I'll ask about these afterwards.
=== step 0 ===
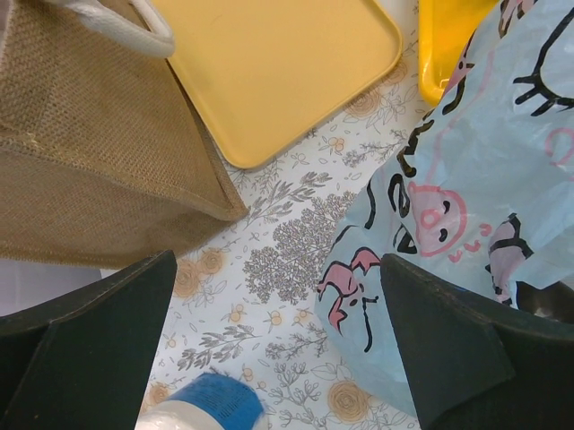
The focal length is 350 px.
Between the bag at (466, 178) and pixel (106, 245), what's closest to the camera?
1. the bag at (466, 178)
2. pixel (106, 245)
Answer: 1
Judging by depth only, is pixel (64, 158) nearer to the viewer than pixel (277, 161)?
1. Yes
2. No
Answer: 1
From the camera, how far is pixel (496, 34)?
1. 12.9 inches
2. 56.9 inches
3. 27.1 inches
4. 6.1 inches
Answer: 4
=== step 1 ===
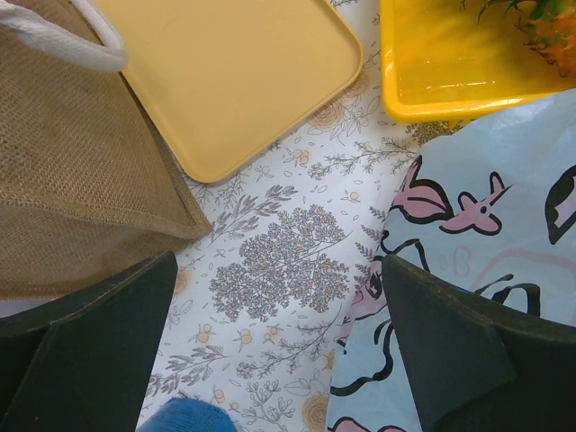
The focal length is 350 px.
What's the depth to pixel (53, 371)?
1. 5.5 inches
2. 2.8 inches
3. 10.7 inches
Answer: 2
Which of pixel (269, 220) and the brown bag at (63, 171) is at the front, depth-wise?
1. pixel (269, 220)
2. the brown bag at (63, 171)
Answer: 2
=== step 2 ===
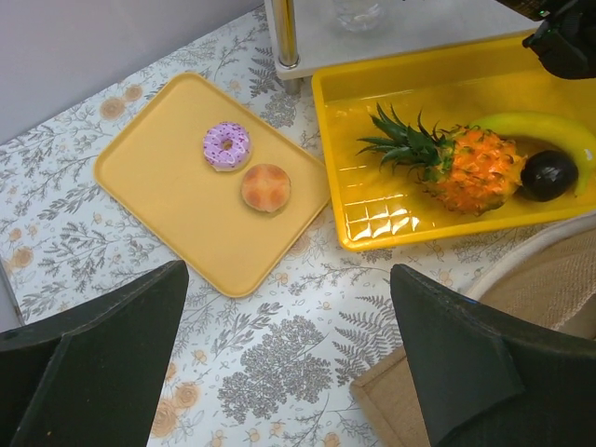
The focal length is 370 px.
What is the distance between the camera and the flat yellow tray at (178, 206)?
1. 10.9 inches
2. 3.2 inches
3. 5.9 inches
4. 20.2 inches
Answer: 4
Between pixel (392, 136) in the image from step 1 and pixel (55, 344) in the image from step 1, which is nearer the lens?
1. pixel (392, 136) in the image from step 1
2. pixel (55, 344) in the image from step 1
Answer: 2
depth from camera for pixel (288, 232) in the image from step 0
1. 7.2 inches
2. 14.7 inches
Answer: 2
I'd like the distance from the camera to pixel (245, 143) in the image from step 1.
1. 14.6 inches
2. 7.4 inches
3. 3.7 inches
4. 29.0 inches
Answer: 1
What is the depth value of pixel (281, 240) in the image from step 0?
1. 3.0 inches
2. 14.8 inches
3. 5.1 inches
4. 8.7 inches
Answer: 2
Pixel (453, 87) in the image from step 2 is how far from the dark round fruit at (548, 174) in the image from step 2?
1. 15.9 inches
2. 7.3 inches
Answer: 2
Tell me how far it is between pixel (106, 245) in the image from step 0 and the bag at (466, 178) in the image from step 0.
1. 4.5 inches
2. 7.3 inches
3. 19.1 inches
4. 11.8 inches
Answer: 4
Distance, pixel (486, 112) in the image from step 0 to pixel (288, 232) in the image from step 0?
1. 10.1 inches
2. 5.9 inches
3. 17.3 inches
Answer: 1
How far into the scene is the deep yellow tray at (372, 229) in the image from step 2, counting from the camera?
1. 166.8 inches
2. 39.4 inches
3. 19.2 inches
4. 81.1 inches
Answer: 3
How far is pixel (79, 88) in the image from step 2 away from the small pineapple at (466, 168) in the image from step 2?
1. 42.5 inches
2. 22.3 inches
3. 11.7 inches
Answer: 2
